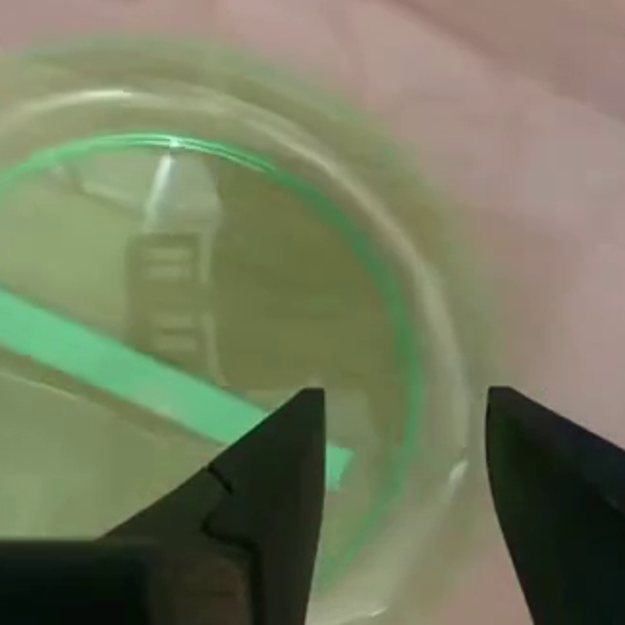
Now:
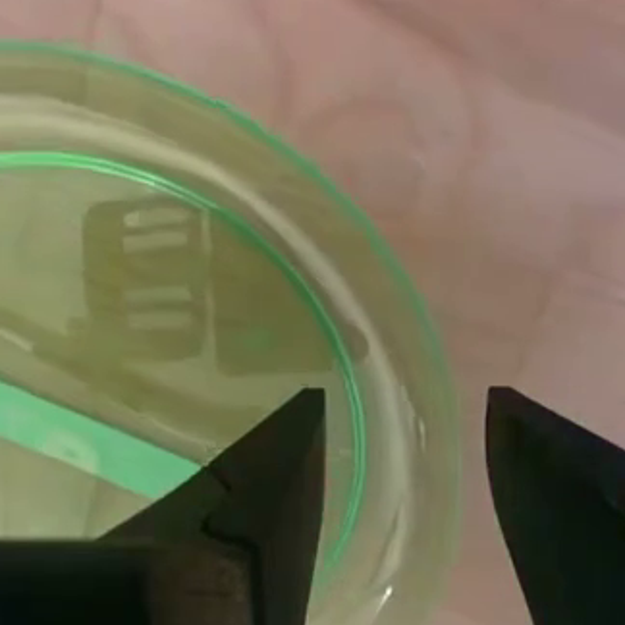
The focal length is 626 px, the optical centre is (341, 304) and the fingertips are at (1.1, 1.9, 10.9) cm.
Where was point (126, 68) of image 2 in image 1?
[230, 64]
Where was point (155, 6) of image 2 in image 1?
[256, 15]
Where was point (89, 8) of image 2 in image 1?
[206, 17]
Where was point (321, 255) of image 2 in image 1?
[394, 226]
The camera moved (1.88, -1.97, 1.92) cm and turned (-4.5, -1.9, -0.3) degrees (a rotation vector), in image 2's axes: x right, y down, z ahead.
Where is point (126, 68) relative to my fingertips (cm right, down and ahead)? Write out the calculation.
In image 1: (230, 64)
Lens distortion: small
With the camera's turn undone = (230, 64) rotated by (4.5, 1.9, 0.3) degrees = (249, 7)
Disparity in x = 249 - 126 = 123 px
Pixels from centre = 249 - 341 = -92 px
Depth = (focal length * move right - pixels from centre * move ahead) / disparity = (626 * 1.88 - (-92) * 1.92) / 123 = (1176.88 - (-176.64)) / 123 = 1353.52 / 123 = 11.0 cm
Right of the camera = (x - centre x) * depth / focal length = (126 - 341) * 11.0 / 626 = -3.8 cm
Down from the camera = (y - centre y) * depth / focal length = (68 - 304) * 11.0 / 626 = -4.1 cm
Offset = (right, down, depth) - fingertips = (-3.8, -4.1, 11.0) - (1.1, 1.9, 10.9) = (-4.9, -6.0, 0.1) cm
Would closing now pinch that exact spot? no
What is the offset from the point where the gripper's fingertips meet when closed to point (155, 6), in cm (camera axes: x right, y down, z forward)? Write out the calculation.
In image 1: (256, 15)
Lens distortion: small
With the camera's turn undone = (256, 15) rotated by (4.5, 1.9, 0.3) degrees = (276, -46)
Disparity in x = 276 - 155 = 121 px
Pixels from centre = 276 - 341 = -65 px
Depth = (focal length * move right - pixels from centre * move ahead) / disparity = (626 * 1.88 - (-65) * 1.92) / 121 = (1176.88 - (-124.8)) / 121 = 1301.68 / 121 = 10.8 cm
Right of the camera = (x - centre x) * depth / focal length = (155 - 341) * 10.8 / 626 = -3.2 cm
Down from the camera = (y - centre y) * depth / focal length = (6 - 304) * 10.8 / 626 = -5.1 cm
Offset = (right, down, depth) - fingertips = (-3.2, -5.1, 10.8) - (1.1, 1.9, 10.9) = (-4.3, -7.0, -0.1) cm
Would closing now pinch that exact spot? no
